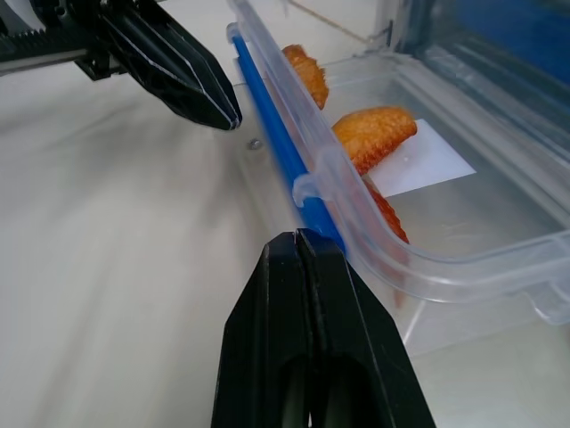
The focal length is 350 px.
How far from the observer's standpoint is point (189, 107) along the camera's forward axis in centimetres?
14.2

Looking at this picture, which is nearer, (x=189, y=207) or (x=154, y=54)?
(x=154, y=54)

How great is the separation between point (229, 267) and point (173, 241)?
0.038m

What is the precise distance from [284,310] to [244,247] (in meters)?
0.126

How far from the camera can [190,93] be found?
135 mm

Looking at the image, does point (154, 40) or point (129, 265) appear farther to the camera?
point (129, 265)

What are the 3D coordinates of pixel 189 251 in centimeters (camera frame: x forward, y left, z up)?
(18.8, 4.8, -2.1)

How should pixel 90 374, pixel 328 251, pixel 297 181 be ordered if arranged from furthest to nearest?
1. pixel 90 374
2. pixel 297 181
3. pixel 328 251

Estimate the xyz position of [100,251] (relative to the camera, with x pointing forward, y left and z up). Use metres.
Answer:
(0.194, 0.099, -0.021)

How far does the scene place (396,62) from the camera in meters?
0.251

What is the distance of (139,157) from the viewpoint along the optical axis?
0.806ft

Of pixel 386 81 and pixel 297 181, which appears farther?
pixel 386 81

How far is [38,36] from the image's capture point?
0.139 meters

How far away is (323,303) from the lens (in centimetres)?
6.3

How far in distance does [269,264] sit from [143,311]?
4.72 inches

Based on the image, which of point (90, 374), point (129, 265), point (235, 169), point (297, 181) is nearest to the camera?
point (297, 181)

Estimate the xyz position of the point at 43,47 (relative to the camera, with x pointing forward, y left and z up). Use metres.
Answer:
(0.139, 0.094, 0.066)

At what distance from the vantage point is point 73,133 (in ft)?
0.898

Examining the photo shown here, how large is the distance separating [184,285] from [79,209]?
0.096m

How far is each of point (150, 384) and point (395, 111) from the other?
0.173 metres

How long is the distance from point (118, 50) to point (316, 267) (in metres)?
0.128

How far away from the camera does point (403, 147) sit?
0.199 m

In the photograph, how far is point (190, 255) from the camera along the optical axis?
0.611 ft
